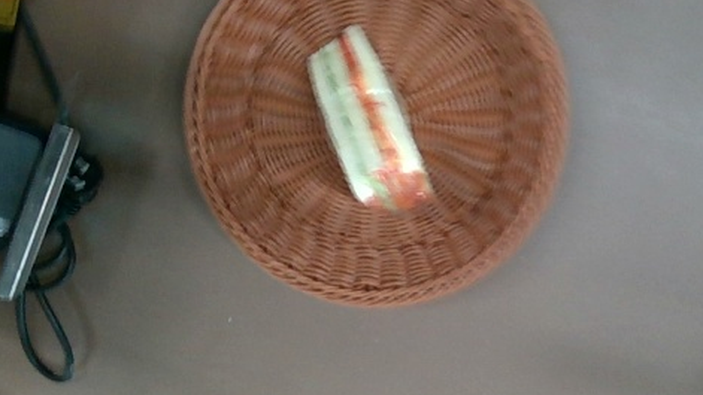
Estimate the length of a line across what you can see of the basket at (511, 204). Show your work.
True size ≈ 29.7 cm
Edge pixels: (184, 114), (567, 114)
Apparent size = 567 - 184 = 383 px
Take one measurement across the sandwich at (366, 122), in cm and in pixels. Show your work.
True size ≈ 5.6 cm
Edge pixels: (330, 137), (402, 108)
Apparent size = √((402 - 330)² + (137 - 108)²) = 78 px
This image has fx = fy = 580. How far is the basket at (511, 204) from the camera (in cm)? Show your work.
Depth = focal length × true size / apparent size = 580 × 29.7 / 383 = 45.0 cm
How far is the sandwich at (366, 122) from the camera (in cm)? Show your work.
Depth = focal length × true size / apparent size = 580 × 5.6 / 78 = 41.6 cm
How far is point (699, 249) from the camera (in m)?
0.523
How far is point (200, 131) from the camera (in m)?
0.450
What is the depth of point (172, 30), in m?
0.481
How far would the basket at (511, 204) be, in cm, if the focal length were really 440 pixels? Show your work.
Depth = focal length × true size / apparent size = 440 × 29.7 / 383 = 34.1 cm
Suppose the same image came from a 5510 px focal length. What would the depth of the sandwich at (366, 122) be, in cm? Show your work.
Depth = focal length × true size / apparent size = 5510 × 5.6 / 78 = 395.6 cm
